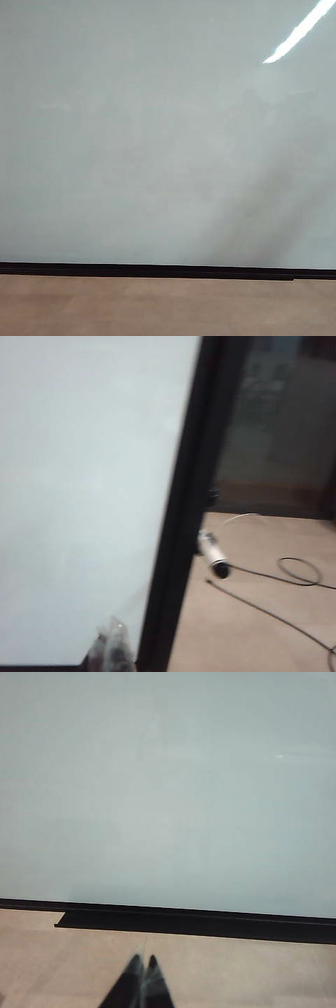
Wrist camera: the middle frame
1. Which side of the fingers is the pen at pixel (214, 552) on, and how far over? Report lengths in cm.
7.3 cm to the right
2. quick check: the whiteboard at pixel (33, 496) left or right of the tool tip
left
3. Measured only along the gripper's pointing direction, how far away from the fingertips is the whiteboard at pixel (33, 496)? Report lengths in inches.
7.5 in
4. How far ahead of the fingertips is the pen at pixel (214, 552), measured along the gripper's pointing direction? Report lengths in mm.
175 mm
